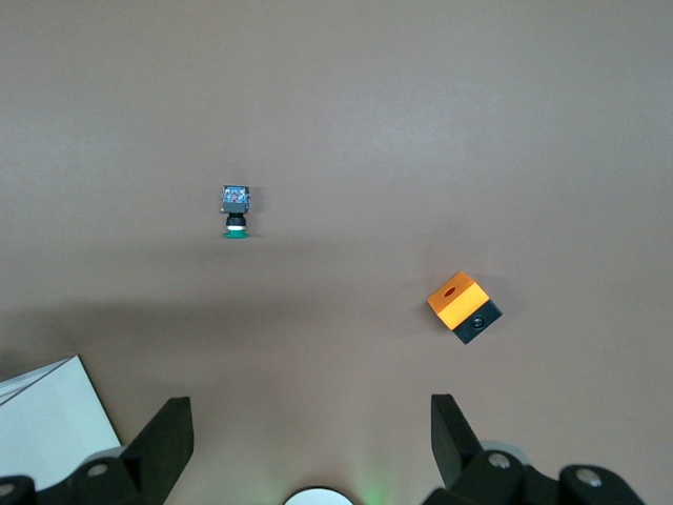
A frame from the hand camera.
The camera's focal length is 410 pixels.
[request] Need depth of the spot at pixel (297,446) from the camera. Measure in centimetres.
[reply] 71.3 cm.
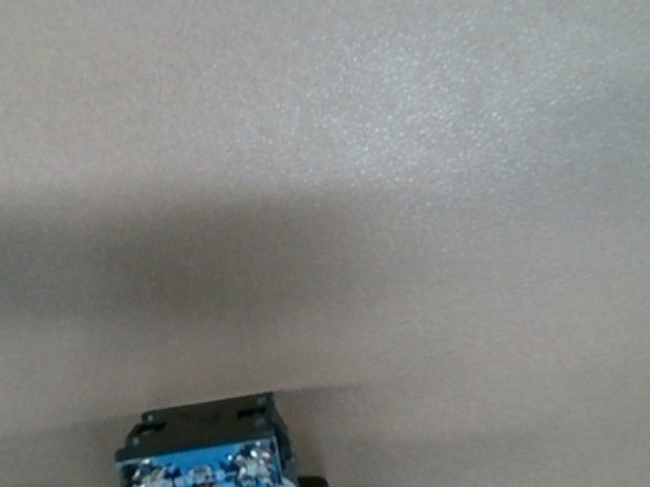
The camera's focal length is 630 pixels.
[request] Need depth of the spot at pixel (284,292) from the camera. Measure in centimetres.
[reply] 14.7 cm.
